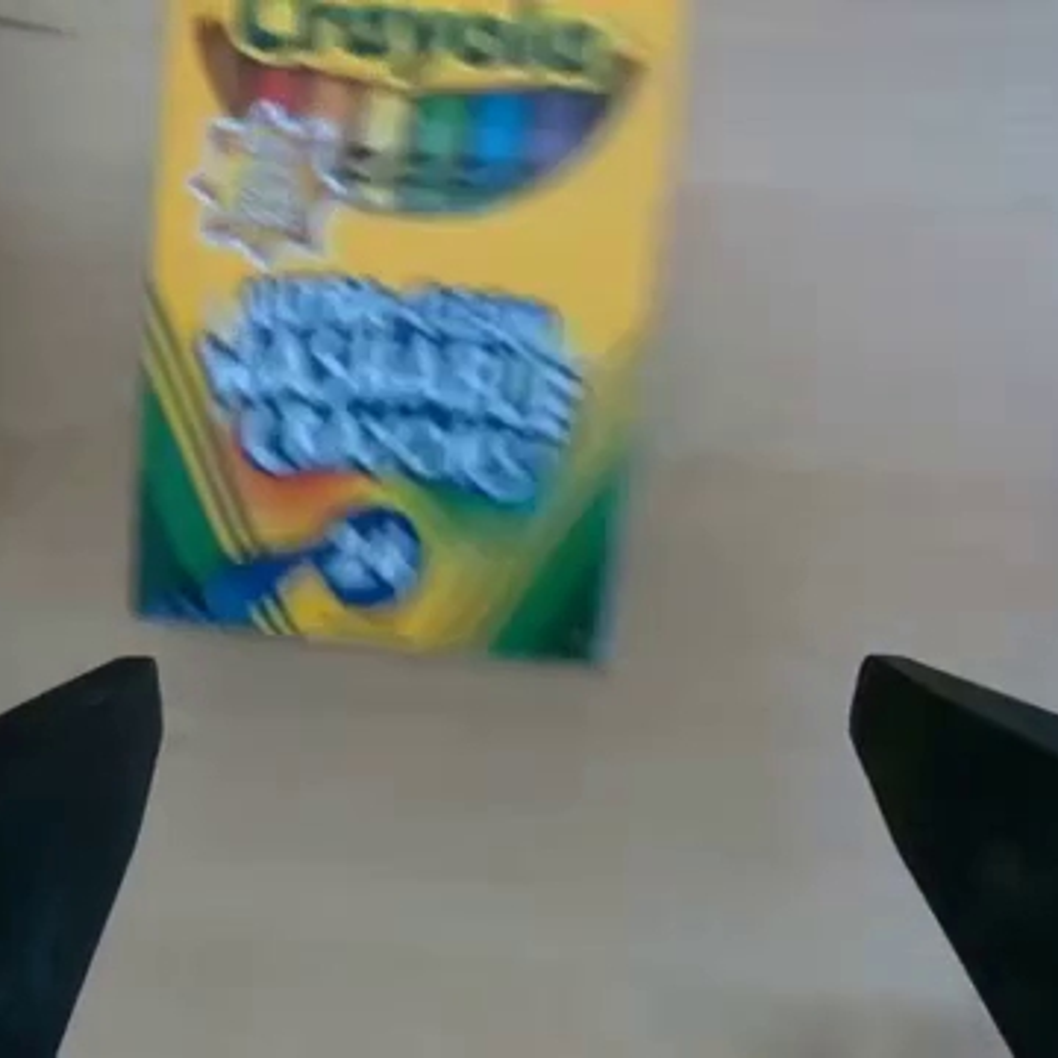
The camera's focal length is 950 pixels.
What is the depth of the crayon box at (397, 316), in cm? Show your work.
Actual size ~ 7.3 cm
Edges: (148, 301), (644, 332)
Apparent size = sqrt((644 - 148)**2 + (332 - 301)**2) = 497 px
Depth = focal length * actual size / apparent size = 950 * 7.3 / 497 = 14.0 cm
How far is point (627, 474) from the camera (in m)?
0.167
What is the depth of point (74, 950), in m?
0.088
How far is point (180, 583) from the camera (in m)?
0.146
